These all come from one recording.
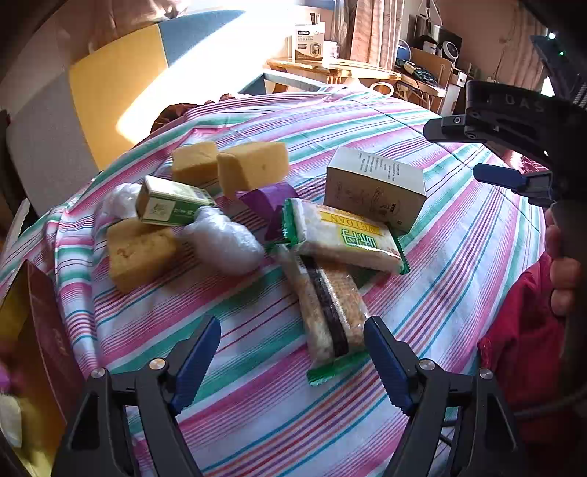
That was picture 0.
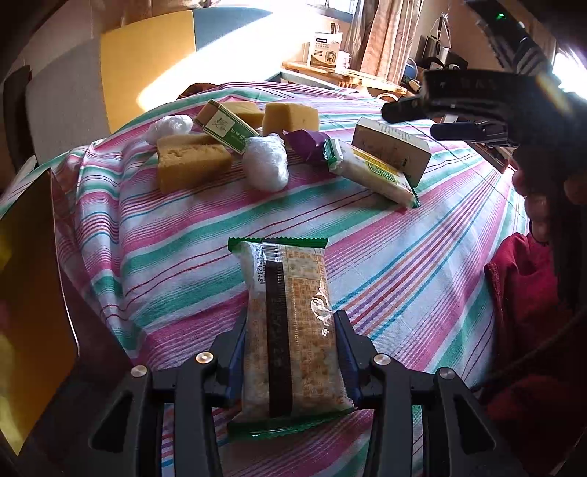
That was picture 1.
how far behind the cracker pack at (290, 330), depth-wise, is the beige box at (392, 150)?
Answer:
12.9 cm
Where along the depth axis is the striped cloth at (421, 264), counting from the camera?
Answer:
16.5 cm
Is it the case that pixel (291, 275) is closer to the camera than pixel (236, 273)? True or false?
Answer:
true
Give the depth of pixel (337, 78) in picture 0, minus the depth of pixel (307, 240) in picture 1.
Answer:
56.0 cm
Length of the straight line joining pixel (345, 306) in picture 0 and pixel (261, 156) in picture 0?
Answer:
16.0 cm
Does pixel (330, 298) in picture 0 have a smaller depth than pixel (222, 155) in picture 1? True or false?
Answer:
true
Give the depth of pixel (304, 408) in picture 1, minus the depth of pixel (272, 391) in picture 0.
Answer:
-5.1 cm
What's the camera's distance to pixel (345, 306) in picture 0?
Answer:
14.3 cm
